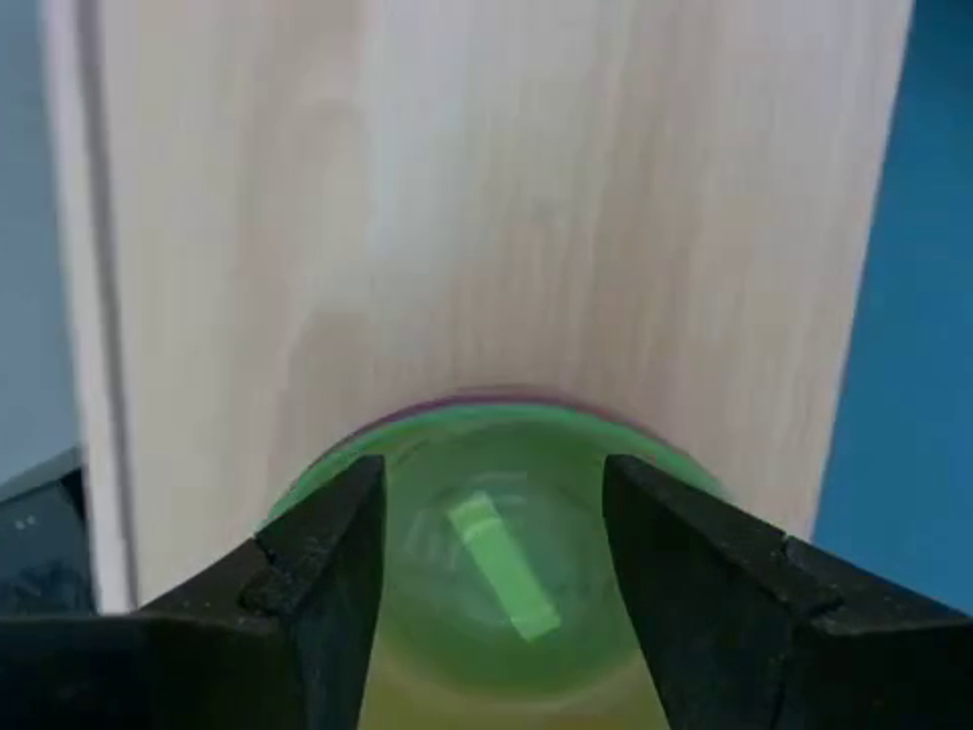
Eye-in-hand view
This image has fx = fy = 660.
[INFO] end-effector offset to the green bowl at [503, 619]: 1 cm right, 6 cm down, 3 cm forward.
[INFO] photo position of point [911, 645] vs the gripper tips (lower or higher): Lower.
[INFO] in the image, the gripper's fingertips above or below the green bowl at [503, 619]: Above.
